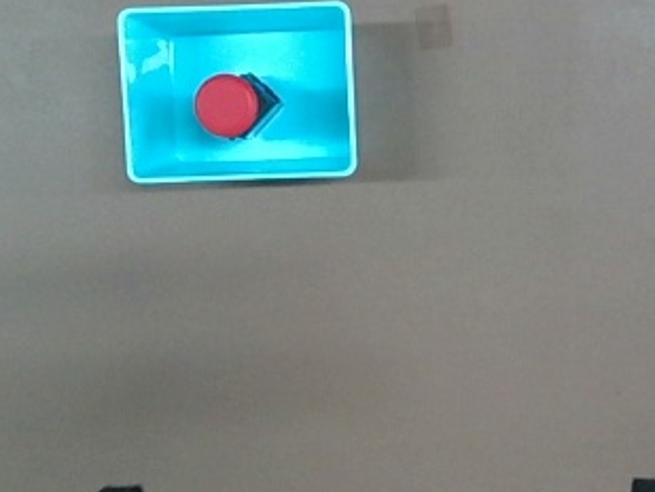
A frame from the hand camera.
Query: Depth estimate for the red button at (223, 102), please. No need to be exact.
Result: 50 centimeters.
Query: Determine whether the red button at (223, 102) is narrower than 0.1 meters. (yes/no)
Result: Yes.
